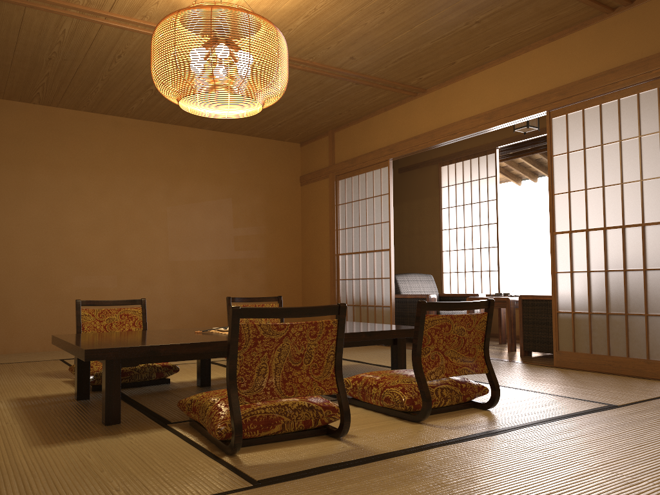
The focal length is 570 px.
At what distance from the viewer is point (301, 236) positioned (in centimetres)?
743

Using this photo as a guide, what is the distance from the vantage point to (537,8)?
3911mm

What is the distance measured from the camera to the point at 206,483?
5.86ft

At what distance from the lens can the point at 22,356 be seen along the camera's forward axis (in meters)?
5.36

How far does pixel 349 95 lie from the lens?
5638mm

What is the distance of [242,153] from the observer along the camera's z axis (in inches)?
277

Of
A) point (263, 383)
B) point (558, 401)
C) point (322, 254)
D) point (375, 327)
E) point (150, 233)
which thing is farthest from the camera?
point (322, 254)

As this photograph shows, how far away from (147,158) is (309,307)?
4809 mm

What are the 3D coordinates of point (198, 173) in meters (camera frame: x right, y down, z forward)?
(-1.55, -1.00, 6.70)

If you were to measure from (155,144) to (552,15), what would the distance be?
4300 millimetres

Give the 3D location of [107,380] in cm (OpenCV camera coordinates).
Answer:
(-100, 55, 258)

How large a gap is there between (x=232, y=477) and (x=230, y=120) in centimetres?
516

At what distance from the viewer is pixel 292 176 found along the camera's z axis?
740 cm

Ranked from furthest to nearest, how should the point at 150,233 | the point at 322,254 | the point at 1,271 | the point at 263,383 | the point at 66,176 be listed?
the point at 322,254, the point at 150,233, the point at 66,176, the point at 1,271, the point at 263,383

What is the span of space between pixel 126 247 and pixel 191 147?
1.40 m

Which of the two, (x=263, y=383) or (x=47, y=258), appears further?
(x=47, y=258)

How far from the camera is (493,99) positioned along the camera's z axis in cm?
480

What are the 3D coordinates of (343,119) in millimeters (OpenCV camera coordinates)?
(149, -1569, 6435)

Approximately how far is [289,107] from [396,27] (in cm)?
205

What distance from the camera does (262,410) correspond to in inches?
88.4

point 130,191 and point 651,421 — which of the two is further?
point 130,191

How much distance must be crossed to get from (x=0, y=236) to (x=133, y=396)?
3252 millimetres
